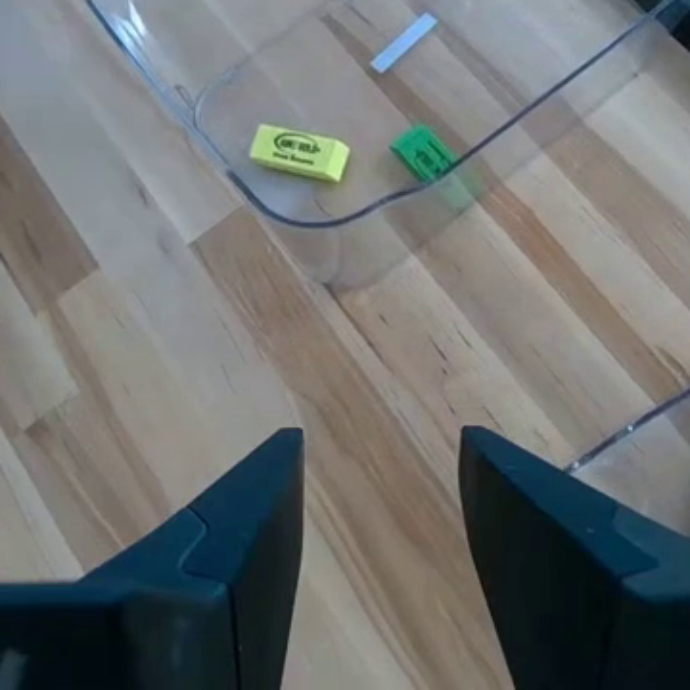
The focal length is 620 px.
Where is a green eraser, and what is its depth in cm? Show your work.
Position in the image: (424, 154)
Opposite edges: (403, 133), (444, 174)
Size in the image = sqrt((444 - 403)**2 + (174 - 133)**2) = 58 px
Physical size ~ 3.2 cm
Distance = focal length * physical size / size in the image = 620 * 3.2 / 58 = 34.2 cm
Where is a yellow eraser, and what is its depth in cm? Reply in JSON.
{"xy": [301, 150], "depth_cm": 32.6}
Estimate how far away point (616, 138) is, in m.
0.322
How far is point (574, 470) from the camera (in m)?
0.290
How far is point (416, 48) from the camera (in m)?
0.343
